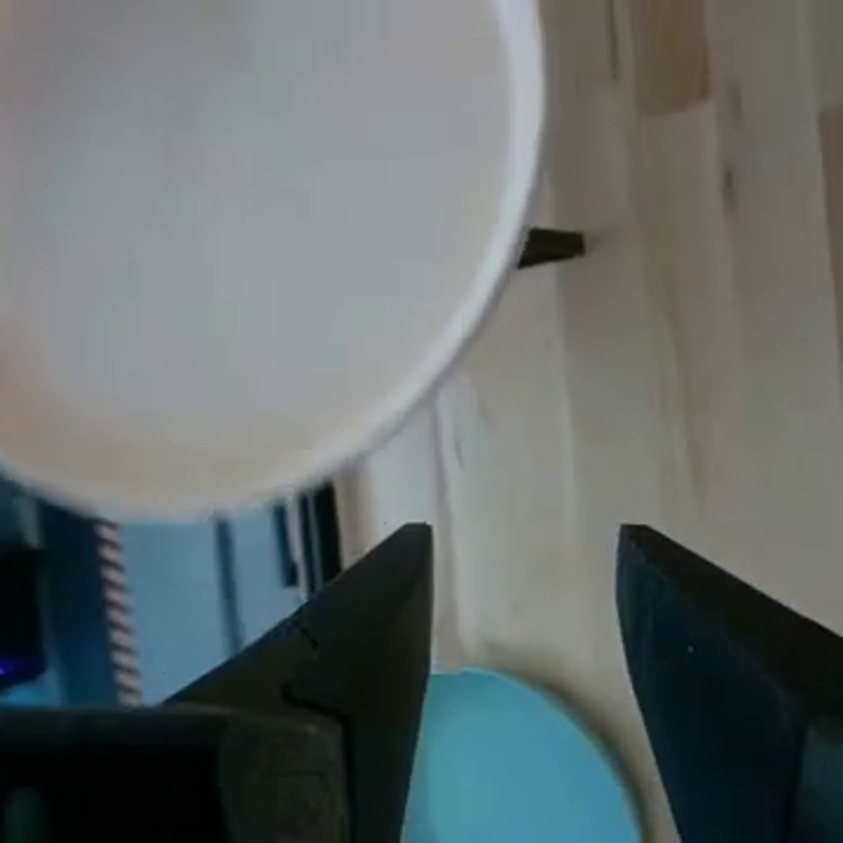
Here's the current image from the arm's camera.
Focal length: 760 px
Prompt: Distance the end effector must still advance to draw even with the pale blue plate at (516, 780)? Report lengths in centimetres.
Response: That'd be 25.3 cm.

